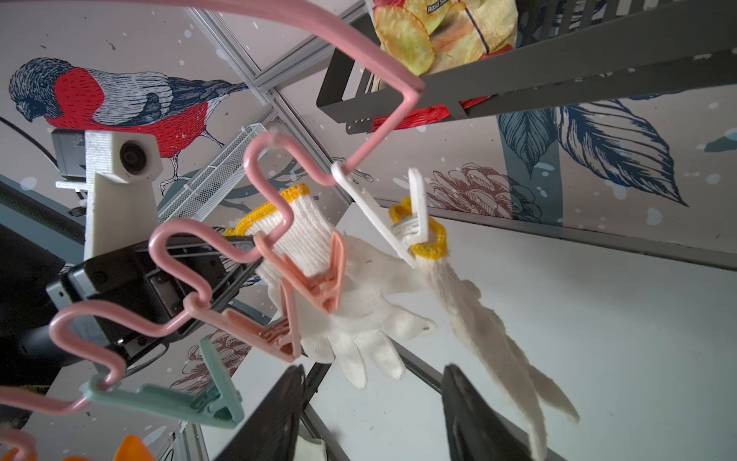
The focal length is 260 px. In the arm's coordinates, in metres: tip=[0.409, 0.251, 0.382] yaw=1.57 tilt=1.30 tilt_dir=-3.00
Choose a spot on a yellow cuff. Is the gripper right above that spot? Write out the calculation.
Yellow cuff: pixel (252, 219)
Where the gripper would land: below the picture
Gap right in the picture ≈ -0.072 m
Gap up in the picture ≈ 0.090 m
Picture right, in the arm's axes = (cos(yaw), sin(yaw)) = (cos(1.57), sin(1.57)) = (0.001, 1.000)
Picture up, in the arm's axes = (-sin(yaw), cos(yaw)) = (-1.000, 0.001)
Move = gap right × picture right + gap up × picture up = -0.072 × (0.001, 1.000) + 0.090 × (-1.000, 0.001) = (-0.090, -0.072) m
Target = tip + move = (0.409, 0.251) + (-0.090, -0.072) = (0.319, 0.179) m
Distance to move = √((-0.090)² + (-0.072)²) = 0.115 m
Lined up (within 0.02 m)? 0.115 ≥ 0.02, so no
